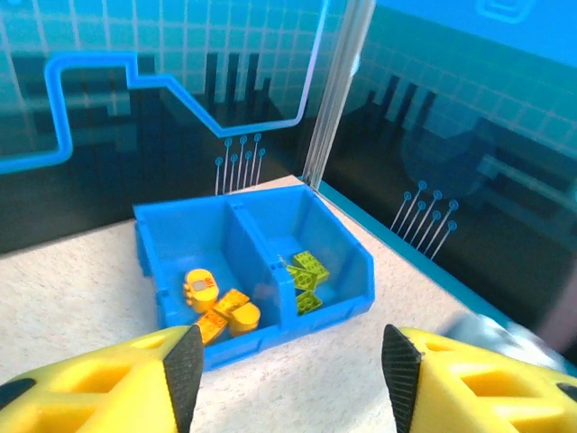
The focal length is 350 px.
* **estimated 3D distance, the spot at pixel (279, 334) to the spot at pixel (224, 321):** 8.4cm
* **direct distance the spot at pixel (545, 164)–the spot at pixel (180, 338):** 65.1cm
* **the spot at pixel (396, 31) / the spot at pixel (44, 383) distance:** 77.2cm
* **camera depth of the spot at pixel (396, 31):** 67.8cm
* **the spot at pixel (279, 334) camera depth:** 46.3cm
